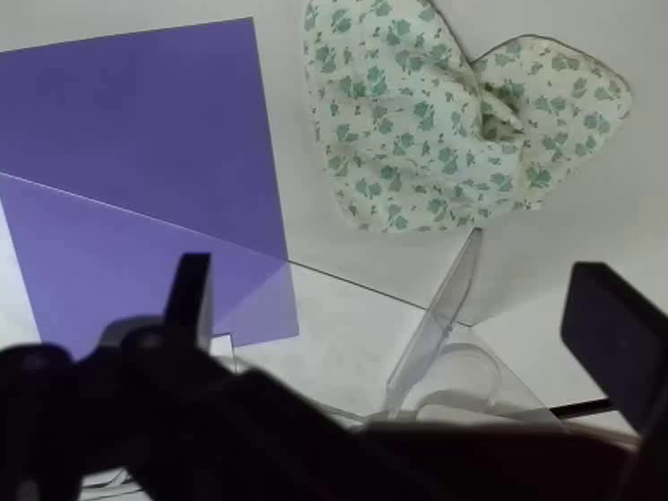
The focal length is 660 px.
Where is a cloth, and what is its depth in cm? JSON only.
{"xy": [450, 135], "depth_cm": 60.7}
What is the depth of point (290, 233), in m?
0.651
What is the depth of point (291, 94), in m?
0.609
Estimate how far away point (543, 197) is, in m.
0.658
